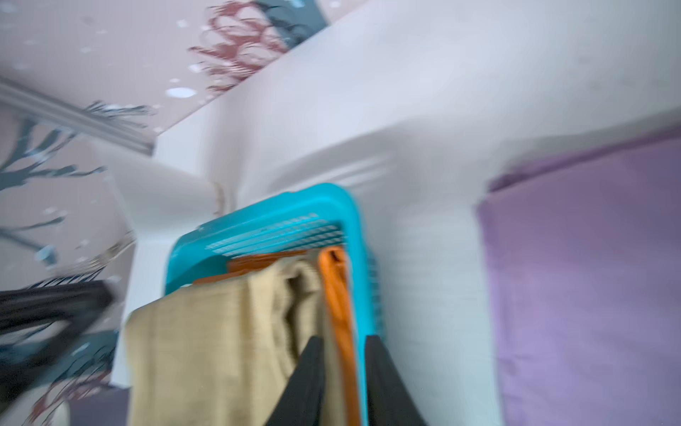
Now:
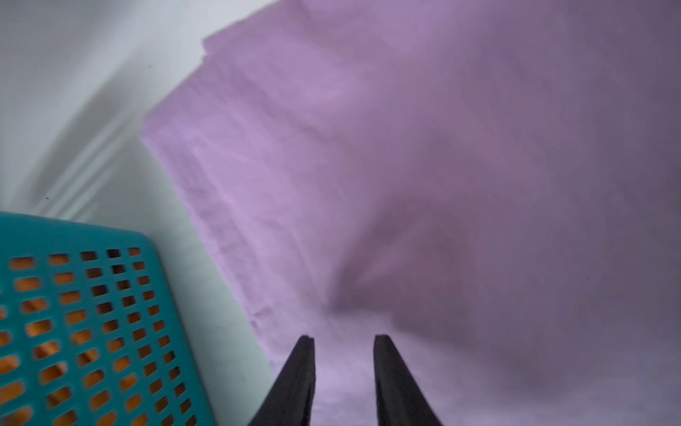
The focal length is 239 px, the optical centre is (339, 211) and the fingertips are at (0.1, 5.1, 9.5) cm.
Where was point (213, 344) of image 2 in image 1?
[408, 353]
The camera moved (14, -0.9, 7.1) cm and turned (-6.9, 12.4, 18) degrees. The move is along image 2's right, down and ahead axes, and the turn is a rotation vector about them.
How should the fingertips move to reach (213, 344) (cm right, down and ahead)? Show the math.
Match in image 1: (408, 353)
Lens distortion: small
With the camera's turn undone = (408, 353) rotated by (6.9, -12.4, -18) degrees = (385, 294)
Shift in x = 385 − 213 = 172 px
Pixels from centre = 385 − 339 = 46 px
Depth = (focal length × move right − pixels from centre × move ahead) ÷ shift = (239 × 14 − 46 × 7.1) ÷ 172 = (3346 − 326.6) ÷ 172 = 3019.4 ÷ 172 = 17.6 cm
Right of the camera ≈ -9.3 cm
Down from the camera ≈ 9.2 cm
From the fingertips = (right, down, depth) − fingertips = (-9.3, 9.2, 17.6) − (0.1, 5.1, 9.5) = (-9.4, 4.1, 8.1) cm
Between the fingers? no
